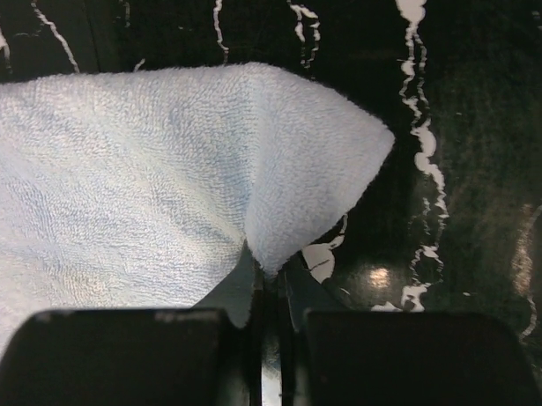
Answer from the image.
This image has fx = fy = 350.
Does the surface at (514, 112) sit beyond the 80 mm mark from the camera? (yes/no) yes
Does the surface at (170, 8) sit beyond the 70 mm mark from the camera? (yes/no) yes
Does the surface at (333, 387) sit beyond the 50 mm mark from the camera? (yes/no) no
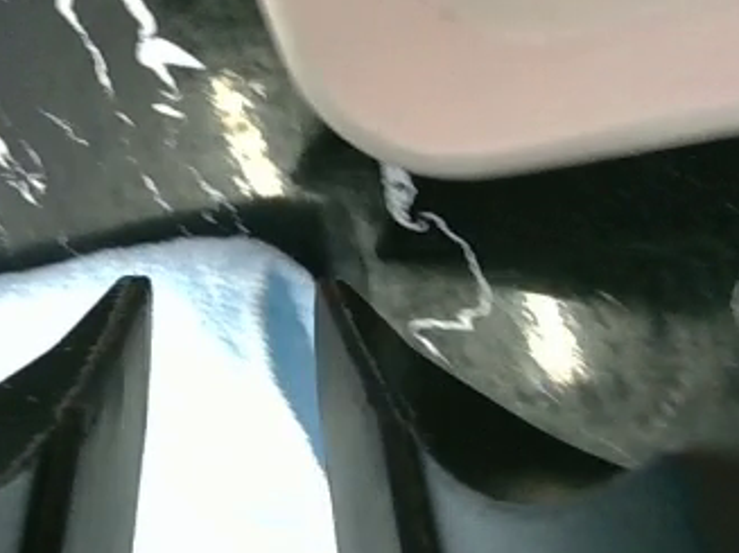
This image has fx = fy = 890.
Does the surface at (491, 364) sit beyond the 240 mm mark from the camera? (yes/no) no
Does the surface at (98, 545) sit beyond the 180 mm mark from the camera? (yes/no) no
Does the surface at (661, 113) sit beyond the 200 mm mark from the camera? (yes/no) no
